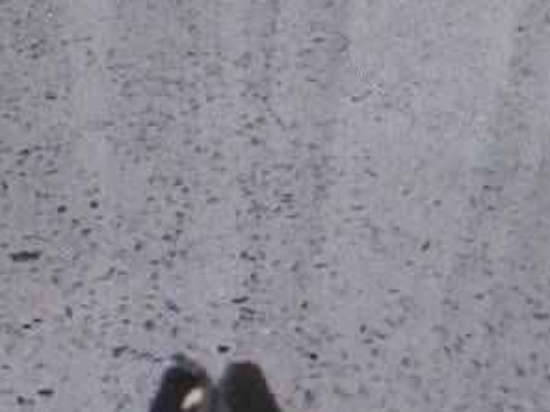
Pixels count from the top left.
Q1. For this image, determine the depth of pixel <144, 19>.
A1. 0.288 metres

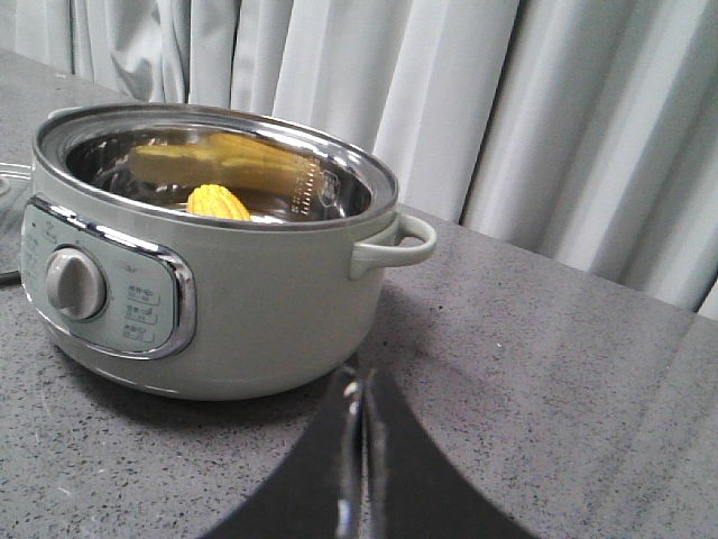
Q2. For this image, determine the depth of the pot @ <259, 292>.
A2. 0.305 metres

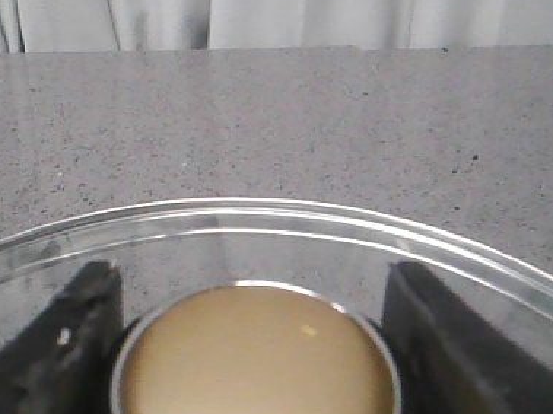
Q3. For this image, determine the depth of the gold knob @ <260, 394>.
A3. 0.092 metres

